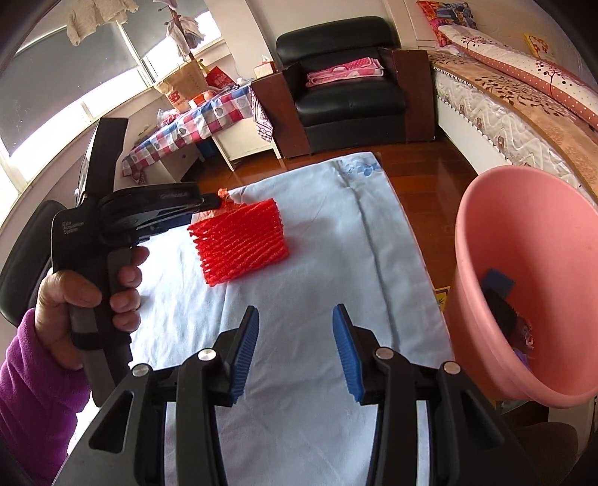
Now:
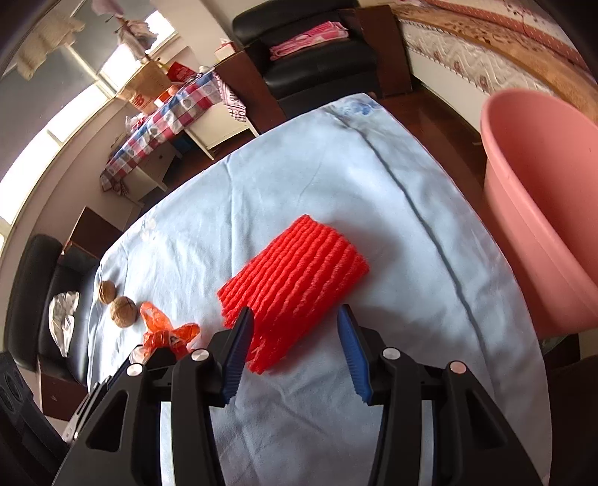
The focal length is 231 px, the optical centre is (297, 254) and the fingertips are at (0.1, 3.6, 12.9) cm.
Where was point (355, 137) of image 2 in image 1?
[350, 197]
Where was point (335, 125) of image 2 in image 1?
[337, 182]
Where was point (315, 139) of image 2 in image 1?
[317, 191]
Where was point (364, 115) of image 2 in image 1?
[365, 176]
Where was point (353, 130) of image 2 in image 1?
[351, 190]
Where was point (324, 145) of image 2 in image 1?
[324, 198]
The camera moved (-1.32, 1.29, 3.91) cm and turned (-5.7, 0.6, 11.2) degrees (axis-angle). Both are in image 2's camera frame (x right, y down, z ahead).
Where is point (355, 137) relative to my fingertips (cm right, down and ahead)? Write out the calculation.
Match in image 1: (350, 197)
Lens distortion: too large to triangulate
Depth by eye ≈ 17.1 cm
Right of the camera ≈ 4.9 cm
Down from the camera ≈ -9.7 cm
Offset = (right, down, depth) - fingertips = (4.9, -9.7, 17.1) - (0.1, 3.6, 12.9) = (4.8, -13.3, 4.2) cm
Between the fingers? no
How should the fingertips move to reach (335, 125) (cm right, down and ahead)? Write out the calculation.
Match in image 1: (337, 182)
Lens distortion: too large to triangulate
Depth by eye ≈ 18.7 cm
Right of the camera ≈ 3.5 cm
Down from the camera ≈ -11.9 cm
Offset = (right, down, depth) - fingertips = (3.5, -11.9, 18.7) - (0.1, 3.6, 12.9) = (3.4, -15.5, 5.8) cm
Between the fingers? no
